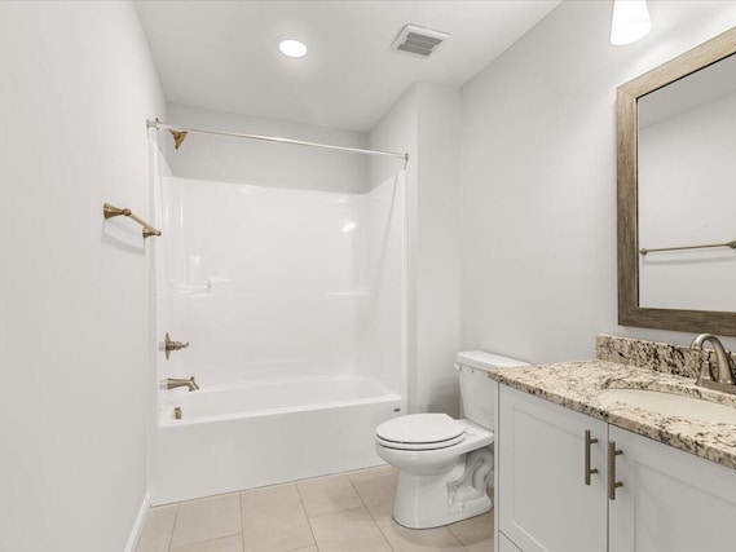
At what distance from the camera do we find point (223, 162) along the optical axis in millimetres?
3290

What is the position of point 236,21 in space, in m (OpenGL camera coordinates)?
(-0.65, 1.27, -2.10)

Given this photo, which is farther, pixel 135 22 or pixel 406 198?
pixel 406 198

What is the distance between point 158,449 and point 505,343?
6.39 feet

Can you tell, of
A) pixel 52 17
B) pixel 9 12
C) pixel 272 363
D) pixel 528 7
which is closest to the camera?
pixel 9 12

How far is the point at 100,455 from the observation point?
142 centimetres

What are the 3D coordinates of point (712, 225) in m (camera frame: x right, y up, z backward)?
(1.11, 0.16, -1.31)

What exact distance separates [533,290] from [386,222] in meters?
1.34

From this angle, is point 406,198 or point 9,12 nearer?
point 9,12

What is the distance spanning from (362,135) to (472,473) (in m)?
2.80

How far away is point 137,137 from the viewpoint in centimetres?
205

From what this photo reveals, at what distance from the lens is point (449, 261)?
271 cm

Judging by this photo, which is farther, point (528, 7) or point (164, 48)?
point (164, 48)

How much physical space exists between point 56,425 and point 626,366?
1826 millimetres

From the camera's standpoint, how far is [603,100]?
1.70 metres

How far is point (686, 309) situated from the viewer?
1387 millimetres

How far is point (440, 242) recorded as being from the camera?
2.69 meters

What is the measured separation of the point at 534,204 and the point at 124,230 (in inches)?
74.2

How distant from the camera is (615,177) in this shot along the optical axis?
165 cm

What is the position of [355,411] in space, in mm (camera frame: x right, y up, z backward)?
(-75, -837, -2580)

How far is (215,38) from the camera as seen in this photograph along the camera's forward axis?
2253mm

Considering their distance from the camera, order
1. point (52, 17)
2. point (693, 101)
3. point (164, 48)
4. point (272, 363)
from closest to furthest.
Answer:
point (52, 17)
point (693, 101)
point (164, 48)
point (272, 363)

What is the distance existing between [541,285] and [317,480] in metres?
1.67
